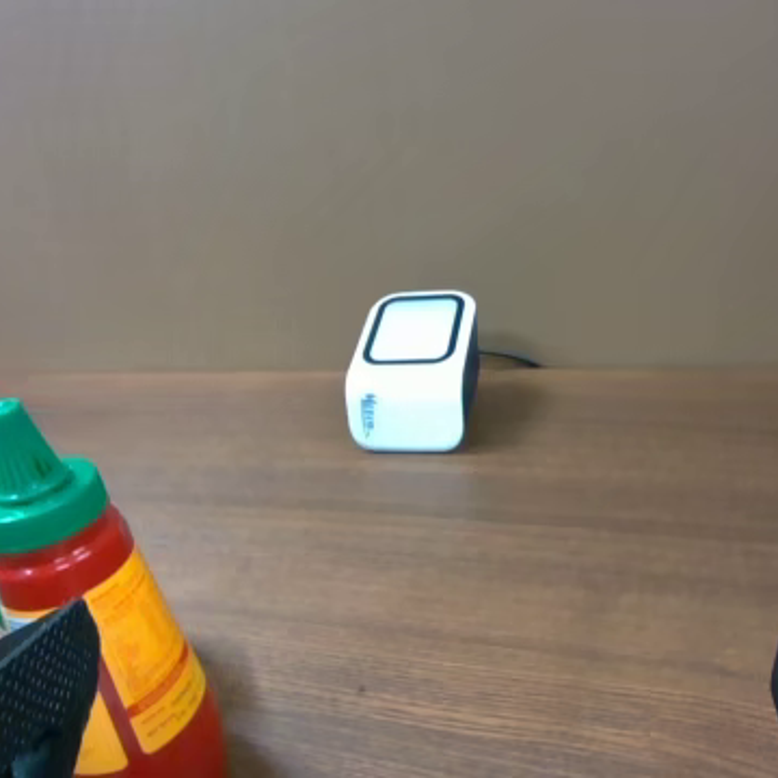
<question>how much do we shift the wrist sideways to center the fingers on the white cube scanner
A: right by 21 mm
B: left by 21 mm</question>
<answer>B: left by 21 mm</answer>
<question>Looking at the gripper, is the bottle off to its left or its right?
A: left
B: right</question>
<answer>A: left</answer>
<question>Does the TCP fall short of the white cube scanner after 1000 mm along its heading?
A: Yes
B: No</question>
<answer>B: No</answer>
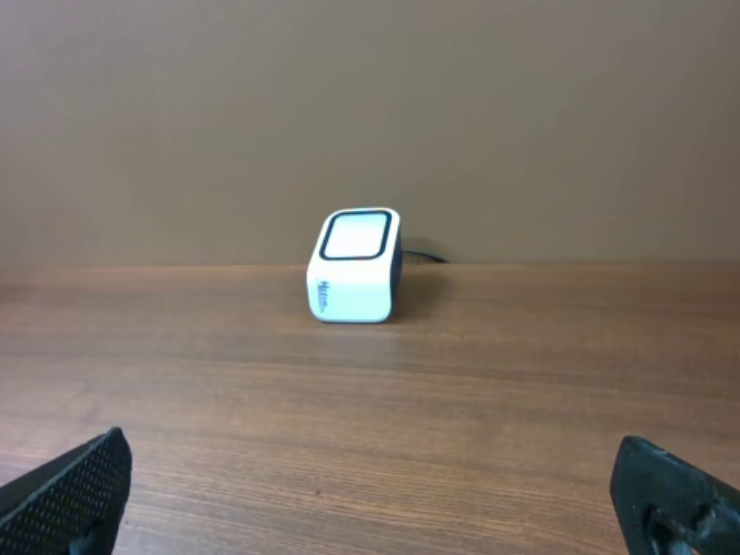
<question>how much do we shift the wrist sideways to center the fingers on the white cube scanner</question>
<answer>Left by 18 mm</answer>
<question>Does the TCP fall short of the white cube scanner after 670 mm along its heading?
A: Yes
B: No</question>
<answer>B: No</answer>
